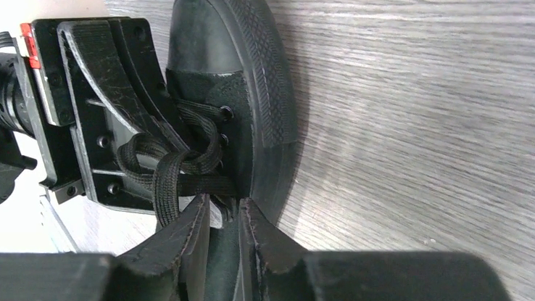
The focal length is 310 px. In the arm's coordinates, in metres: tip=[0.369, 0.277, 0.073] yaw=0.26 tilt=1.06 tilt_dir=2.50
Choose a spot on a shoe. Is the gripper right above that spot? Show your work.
Shoe: at (226, 71)
Where the gripper would land: (279, 189)
Gap right in the picture ≈ -0.012 m
Gap up in the picture ≈ 0.063 m
Picture right, in the arm's axes = (cos(yaw), sin(yaw)) = (cos(0.26), sin(0.26)) = (0.966, 0.257)
Picture up, in the arm's axes = (-sin(yaw), cos(yaw)) = (-0.257, 0.966)
Move = gap right · picture right + gap up · picture up = -0.012 · (0.966, 0.257) + 0.063 · (-0.257, 0.966) = (-0.028, 0.058) m
Target = tip + move = (0.369, 0.277) + (-0.028, 0.058) = (0.341, 0.335) m
Distance to move = √((-0.028)² + 0.058²) = 0.064 m
Lined up (within 0.02 m)? 0.064 ≥ 0.02, so no
